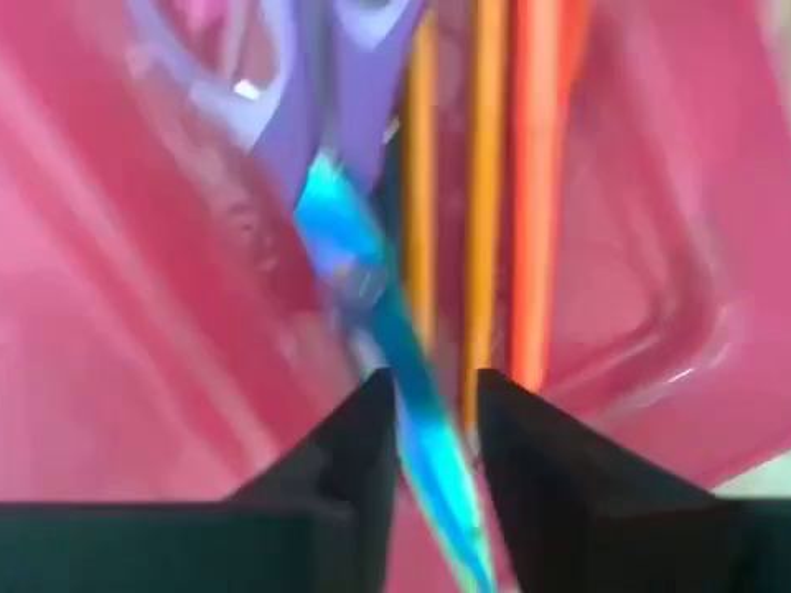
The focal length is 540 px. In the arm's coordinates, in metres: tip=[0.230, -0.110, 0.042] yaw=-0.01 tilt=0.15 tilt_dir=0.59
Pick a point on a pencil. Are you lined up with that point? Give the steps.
Pencil: pixel (486, 48)
Where the gripper would land: (436, 389)
Error right in the picture ≈ 0.013 m
Error up in the picture ≈ 0.070 m
Picture right, in the arm's axes = (cos(yaw), sin(yaw)) = (cos(-0.01), sin(-0.01)) = (1.000, -0.010)
Picture up, in the arm's axes = (-sin(yaw), cos(yaw)) = (0.010, 1.000)
Move = error right · picture right + error up · picture up = 0.013 · (1.000, -0.010) + 0.070 · (0.010, 1.000) = (0.014, 0.070) m
Target = tip + move = (0.230, -0.110) + (0.014, 0.070) = (0.244, -0.040) m
Length of the move = √(0.014² + 0.070²) = 0.071 m
Lined up (within 0.02 m)? 0.071 ≥ 0.02, so no
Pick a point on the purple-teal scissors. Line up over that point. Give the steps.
Purple-teal scissors: pixel (307, 122)
Where the gripper would land: (436, 389)
Error right in the picture ≈ -0.025 m
Error up in the picture ≈ 0.055 m
Picture right, in the arm's axes = (cos(yaw), sin(yaw)) = (cos(-0.01), sin(-0.01)) = (1.000, -0.010)
Picture up, in the arm's axes = (-sin(yaw), cos(yaw)) = (0.010, 1.000)
Move = error right · picture right + error up · picture up = -0.025 · (1.000, -0.010) + 0.055 · (0.010, 1.000) = (-0.024, 0.055) m
Target = tip + move = (0.230, -0.110) + (-0.024, 0.055) = (0.206, -0.055) m
Length of the move = √((-0.024)² + 0.055²) = 0.060 m
Lined up before the move (within 0.02 m)? 0.060 ≥ 0.02, so no
